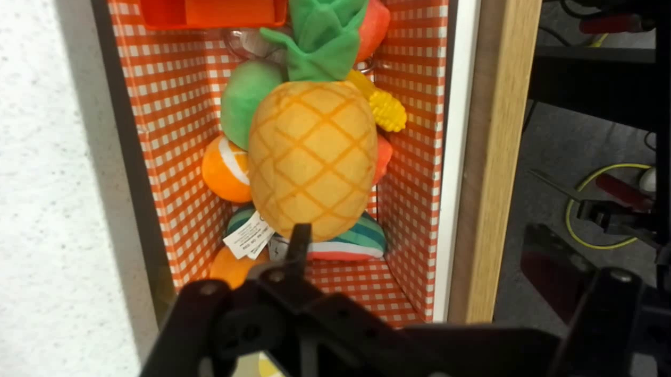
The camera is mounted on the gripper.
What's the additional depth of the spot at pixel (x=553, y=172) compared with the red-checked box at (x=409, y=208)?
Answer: Approximately 870 millimeters
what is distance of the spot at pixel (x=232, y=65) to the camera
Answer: Approximately 303 millimeters
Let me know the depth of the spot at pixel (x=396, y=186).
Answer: Approximately 302 millimeters
